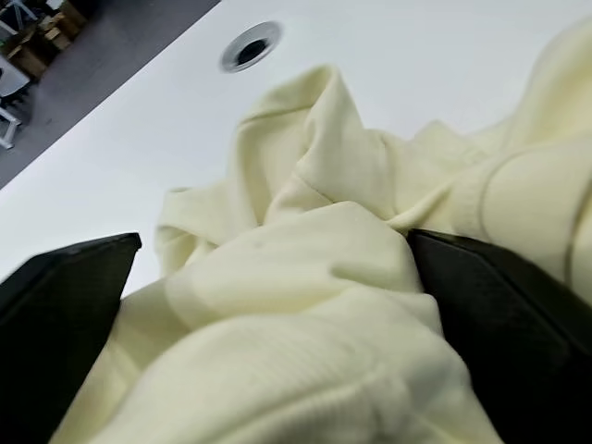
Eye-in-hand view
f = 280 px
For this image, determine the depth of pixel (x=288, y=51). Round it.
10 inches

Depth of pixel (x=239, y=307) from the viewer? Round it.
3 inches

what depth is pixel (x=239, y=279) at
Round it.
3 inches

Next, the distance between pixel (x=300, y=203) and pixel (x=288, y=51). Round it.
9 inches

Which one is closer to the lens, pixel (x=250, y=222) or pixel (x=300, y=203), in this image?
pixel (x=300, y=203)

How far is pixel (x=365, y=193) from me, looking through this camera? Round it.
4 inches

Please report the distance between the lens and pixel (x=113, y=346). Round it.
3 inches

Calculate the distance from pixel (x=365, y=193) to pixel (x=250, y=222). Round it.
2 inches

